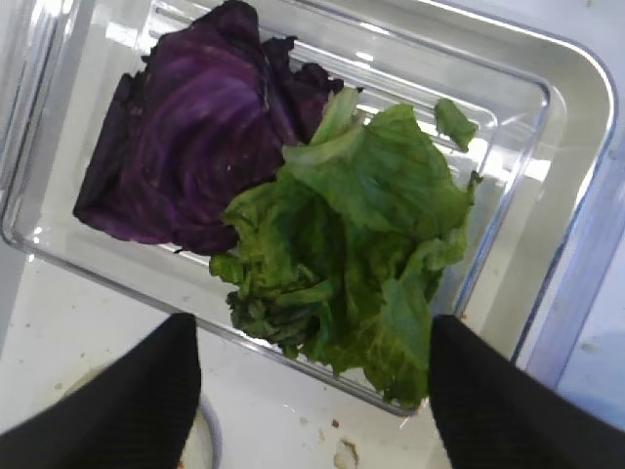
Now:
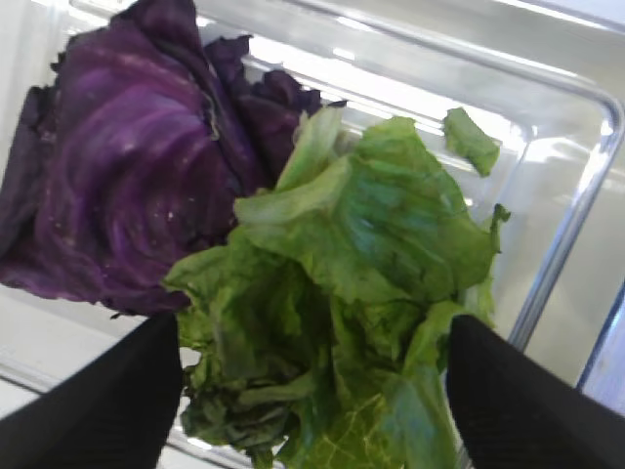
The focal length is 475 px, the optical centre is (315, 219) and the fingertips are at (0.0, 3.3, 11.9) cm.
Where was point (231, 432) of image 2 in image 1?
[268, 328]
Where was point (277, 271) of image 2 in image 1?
[308, 205]
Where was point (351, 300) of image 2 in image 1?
[361, 225]
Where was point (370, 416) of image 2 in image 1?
[372, 334]
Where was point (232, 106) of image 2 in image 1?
[280, 88]
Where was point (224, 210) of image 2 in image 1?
[269, 164]
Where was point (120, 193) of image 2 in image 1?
[193, 150]
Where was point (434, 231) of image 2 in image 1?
[424, 191]
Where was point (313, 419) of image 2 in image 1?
[329, 324]
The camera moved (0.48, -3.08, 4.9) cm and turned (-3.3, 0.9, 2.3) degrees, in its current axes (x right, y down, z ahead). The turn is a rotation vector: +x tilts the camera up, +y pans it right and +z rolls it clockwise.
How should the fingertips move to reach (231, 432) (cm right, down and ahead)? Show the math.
In image 1: (268, 328)
Lens distortion: small
With the camera's turn undone = (268, 328) rotated by (3.3, -0.9, -2.3) degrees = (265, 302)
Shift in y = 302 - 432 = -130 px
Pixels from centre = 302 - 219 = 83 px
Depth = (focal length * move down - pixels from centre * move ahead) / shift = (475 * (-3.08) - 83 * 4.9) / (-130) = (-1463 - 406.7) / (-130) = -1869.7 / (-130) = 14.4 cm
Right of the camera = (x - centre x) * depth / focal length = (231 - 315) * 14.4 / 475 = -2.5 cm
Down from the camera = (y - centre y) * depth / focal length = (432 - 219) * 14.4 / 475 = 6.5 cm
Offset = (right, down, depth) - fingertips = (-2.5, 6.5, 14.4) - (0.0, 3.3, 11.9) = (-2.5, 3.2, 2.5) cm
Would closing now pinch that exact spot? no
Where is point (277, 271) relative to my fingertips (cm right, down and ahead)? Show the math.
In image 1: (308, 205)
Lens distortion: small
With the camera's turn undone = (308, 205) rotated by (3.3, -0.9, -2.3) degrees = (299, 178)
Shift in y = 178 - 271 = -93 px
Pixels from centre = 178 - 219 = -41 px
Depth = (focal length * move down - pixels from centre * move ahead) / shift = (475 * (-3.08) - (-41) * 4.9) / (-93) = (-1463 - (-200.9)) / (-93) = -1262.1 / (-93) = 13.6 cm
Right of the camera = (x - centre x) * depth / focal length = (277 - 315) * 13.6 / 475 = -1.1 cm
Down from the camera = (y - centre y) * depth / focal length = (271 - 219) * 13.6 / 475 = 1.5 cm
Offset = (right, down, depth) - fingertips = (-1.1, 1.5, 13.6) - (0.0, 3.3, 11.9) = (-1.1, -1.8, 1.7) cm
Would closing now pinch that exact spot? no
